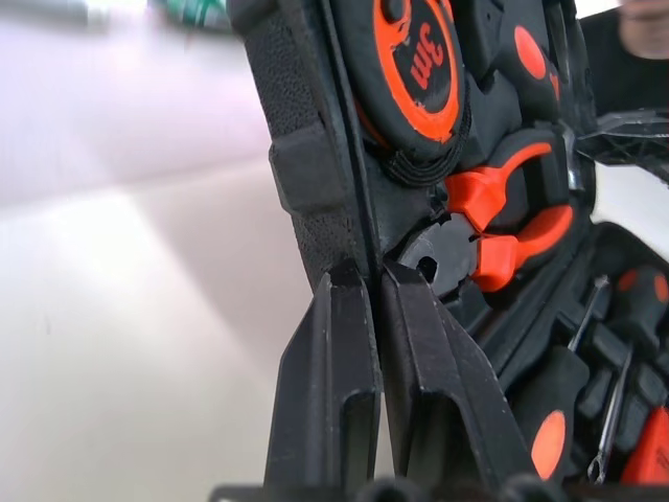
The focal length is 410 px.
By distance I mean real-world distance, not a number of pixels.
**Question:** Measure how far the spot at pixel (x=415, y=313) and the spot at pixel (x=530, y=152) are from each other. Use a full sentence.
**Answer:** The spot at pixel (x=415, y=313) and the spot at pixel (x=530, y=152) sit about 120 millimetres from each other.

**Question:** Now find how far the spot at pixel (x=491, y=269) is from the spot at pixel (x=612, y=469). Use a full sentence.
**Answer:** A straight line from the spot at pixel (x=612, y=469) to the spot at pixel (x=491, y=269) would be 85 millimetres long.

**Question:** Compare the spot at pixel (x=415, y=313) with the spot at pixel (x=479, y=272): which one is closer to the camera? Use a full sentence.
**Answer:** Of the two, the spot at pixel (x=415, y=313) and the spot at pixel (x=479, y=272), the one nearest the camera is the spot at pixel (x=415, y=313).

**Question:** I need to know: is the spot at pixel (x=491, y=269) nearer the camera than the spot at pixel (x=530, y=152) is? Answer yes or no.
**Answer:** Yes

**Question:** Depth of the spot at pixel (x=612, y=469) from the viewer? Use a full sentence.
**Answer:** The camera sees the spot at pixel (x=612, y=469) at a depth of 145 millimetres.

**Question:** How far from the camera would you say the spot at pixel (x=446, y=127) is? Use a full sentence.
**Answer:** Along the camera's viewing axis, the spot at pixel (x=446, y=127) is 116 millimetres out.

